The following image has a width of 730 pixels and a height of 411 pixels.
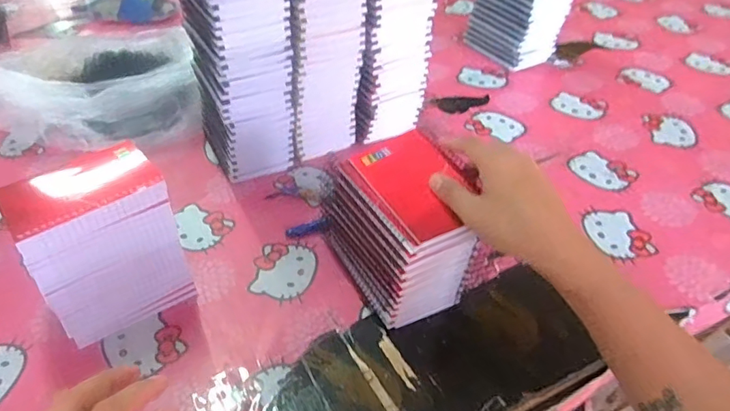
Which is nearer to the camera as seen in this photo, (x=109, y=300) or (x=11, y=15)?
(x=109, y=300)

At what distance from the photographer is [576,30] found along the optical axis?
43.90 inches

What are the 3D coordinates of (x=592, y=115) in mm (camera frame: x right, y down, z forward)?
(354, -142, 887)

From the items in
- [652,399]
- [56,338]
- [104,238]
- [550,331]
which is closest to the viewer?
[652,399]

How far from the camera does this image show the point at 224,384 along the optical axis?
47.0 cm

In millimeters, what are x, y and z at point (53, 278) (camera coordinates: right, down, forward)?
(-271, 64, 414)

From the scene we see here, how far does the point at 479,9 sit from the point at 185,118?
23.02 inches

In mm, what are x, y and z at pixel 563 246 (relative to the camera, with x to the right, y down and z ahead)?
(147, 32, 416)

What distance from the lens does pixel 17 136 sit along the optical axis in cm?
72.1

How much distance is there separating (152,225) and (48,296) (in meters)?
0.109

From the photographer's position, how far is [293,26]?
1.957 ft

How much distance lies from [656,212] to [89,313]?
0.687 m

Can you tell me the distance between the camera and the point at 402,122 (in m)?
0.785

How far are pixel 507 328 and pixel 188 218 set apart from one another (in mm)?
390

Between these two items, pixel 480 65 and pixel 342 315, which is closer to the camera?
pixel 342 315

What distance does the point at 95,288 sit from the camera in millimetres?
455

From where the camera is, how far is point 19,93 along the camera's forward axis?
2.169 ft

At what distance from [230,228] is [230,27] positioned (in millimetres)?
233

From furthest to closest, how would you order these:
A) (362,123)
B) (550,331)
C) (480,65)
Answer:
(480,65)
(362,123)
(550,331)

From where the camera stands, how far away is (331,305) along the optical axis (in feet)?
1.808

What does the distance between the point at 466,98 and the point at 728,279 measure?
439 millimetres

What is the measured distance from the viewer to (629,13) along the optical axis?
1.205m

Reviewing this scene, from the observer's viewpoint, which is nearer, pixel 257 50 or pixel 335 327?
pixel 335 327
